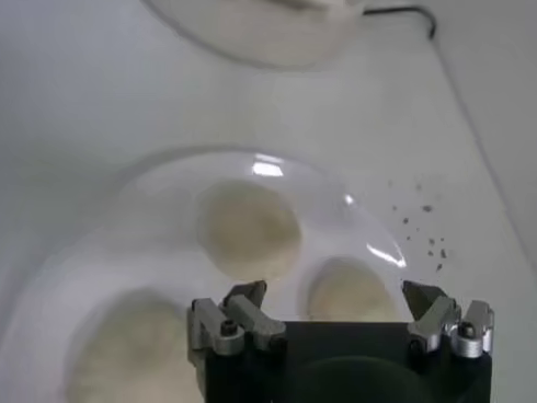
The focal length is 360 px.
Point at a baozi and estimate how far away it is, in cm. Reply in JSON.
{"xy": [249, 227], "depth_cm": 30.6}
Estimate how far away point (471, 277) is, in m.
0.402
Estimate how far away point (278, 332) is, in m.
0.146
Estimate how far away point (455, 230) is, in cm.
41.4
